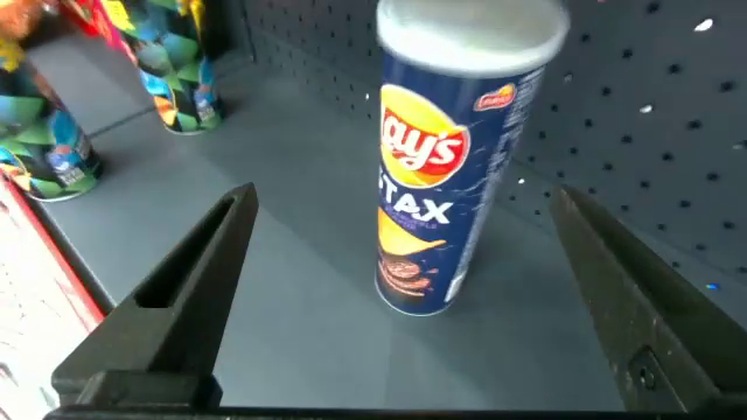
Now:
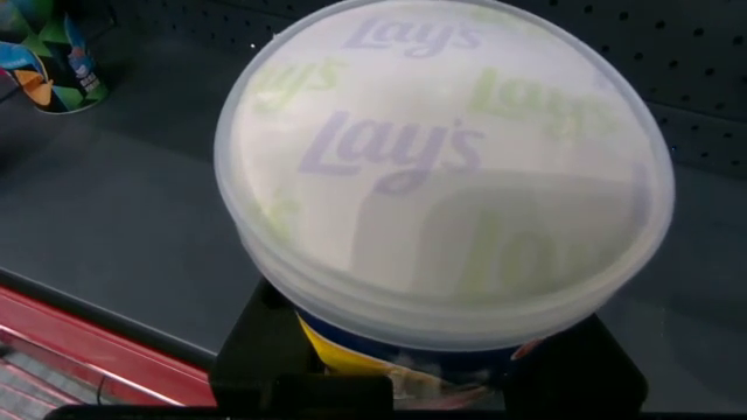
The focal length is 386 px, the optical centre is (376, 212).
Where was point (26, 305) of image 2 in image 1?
[84, 294]
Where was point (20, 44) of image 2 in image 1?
[161, 79]
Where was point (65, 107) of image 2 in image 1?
[183, 130]
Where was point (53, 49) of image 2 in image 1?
[184, 85]
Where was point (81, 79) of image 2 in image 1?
[199, 111]
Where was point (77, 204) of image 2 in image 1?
[154, 217]
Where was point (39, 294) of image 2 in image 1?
[94, 288]
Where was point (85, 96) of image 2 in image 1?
[200, 124]
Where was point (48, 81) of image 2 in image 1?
[175, 108]
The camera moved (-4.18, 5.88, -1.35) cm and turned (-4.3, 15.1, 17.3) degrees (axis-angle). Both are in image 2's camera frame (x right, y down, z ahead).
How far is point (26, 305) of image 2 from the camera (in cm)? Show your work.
In image 1: (84, 294)
Lens distortion: small
Corrected for the turn = (84, 294) rotated by (4.3, -15.1, -17.3) degrees = (-59, 404)
Disparity in y = 404 - 305 = 99 px
Pixels from centre = 404 - 212 = 192 px
Depth = (focal length * move down - pixels from centre * move ahead) / disparity = (386 * 5.88 - 192 * (-1.35)) / 99 = (2269.68 - (-259.2)) / 99 = 2528.88 / 99 = 25.5 cm
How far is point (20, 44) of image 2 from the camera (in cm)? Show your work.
In image 1: (161, 79)
Lens distortion: small
Corrected for the turn = (161, 79) rotated by (4.3, -15.1, -17.3) degrees = (-54, 117)
Disparity in x = -54 - 20 = -74 px
Pixels from centre = -54 - 376 = -430 px
Depth = (focal length * move right - pixels from centre * move ahead) / disparity = (386 * (-4.18) - (-430) * (-1.35)) / (-74) = (-1613.48 - 580.5) / (-74) = -2193.98 / (-74) = 29.6 cm
